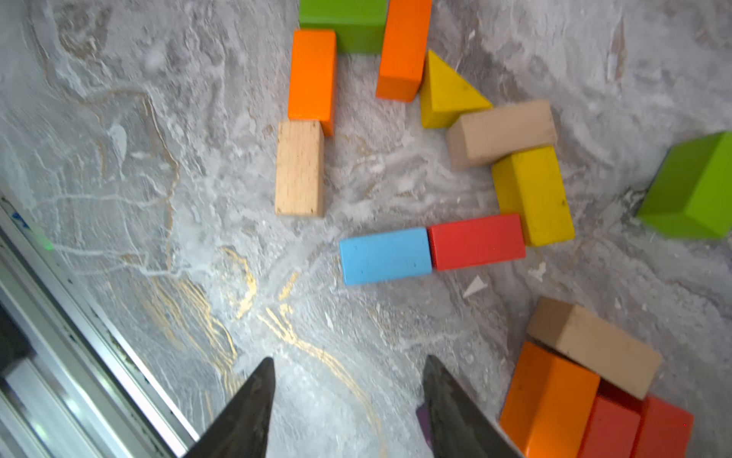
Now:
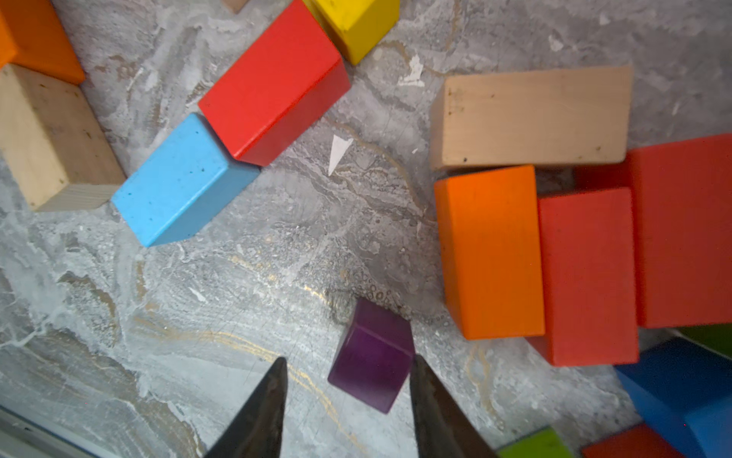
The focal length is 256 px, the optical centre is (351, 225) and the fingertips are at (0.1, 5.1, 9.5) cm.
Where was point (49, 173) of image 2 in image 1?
[306, 200]
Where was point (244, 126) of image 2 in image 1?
[452, 256]
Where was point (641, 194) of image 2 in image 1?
[645, 423]
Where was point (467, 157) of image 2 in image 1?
[570, 352]
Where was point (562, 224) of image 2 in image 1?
[602, 417]
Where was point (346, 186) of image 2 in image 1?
[470, 310]
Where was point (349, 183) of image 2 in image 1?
[473, 309]
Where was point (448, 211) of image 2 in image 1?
[546, 375]
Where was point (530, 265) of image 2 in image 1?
[578, 432]
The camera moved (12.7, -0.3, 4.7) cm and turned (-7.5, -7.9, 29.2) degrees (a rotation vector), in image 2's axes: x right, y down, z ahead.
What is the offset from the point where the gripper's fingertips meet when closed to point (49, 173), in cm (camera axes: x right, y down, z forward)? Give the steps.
Match in image 1: (306, 200)
Lens distortion: small
With the camera's turn undone = (306, 200) rotated by (7.5, 7.9, -29.2) degrees = (325, 184)
Parallax in x = 325 - 49 = 276 px
Pixels from centre = 325 - 351 = -26 px
Depth = (focal length · move right - pixels from centre · move ahead) / parallax = (256 · 12.7 - (-26) · 4.7) / 276 = (3251.2 - (-122.2)) / 276 = 3373.4 / 276 = 12.2 cm
Right of the camera ≈ -14.4 cm
Down from the camera ≈ -2.3 cm
From the fingertips = (right, down, depth) - fingertips = (-14.4, -2.3, 12.2) - (0.1, 5.1, 9.5) = (-14.5, -7.4, 2.7) cm
Between the fingers? no
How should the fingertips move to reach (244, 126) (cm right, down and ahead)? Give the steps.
Match in image 1: (452, 256)
Lens distortion: small
With the camera's turn undone = (452, 256) rotated by (7.5, 7.9, -29.2) degrees = (489, 158)
Parallax in x = 489 - 244 = 245 px
Pixels from centre = 489 - 351 = 138 px
Depth = (focal length · move right - pixels from centre · move ahead) / parallax = (256 · 12.7 - 138 · 4.7) / 245 = (3251.2 - 648.6) / 245 = 2602.6 / 245 = 10.6 cm
Right of the camera ≈ -4.4 cm
Down from the camera ≈ -3.8 cm
From the fingertips = (right, down, depth) - fingertips = (-4.4, -3.8, 10.6) - (0.1, 5.1, 9.5) = (-4.5, -8.9, 1.1) cm
Between the fingers? no
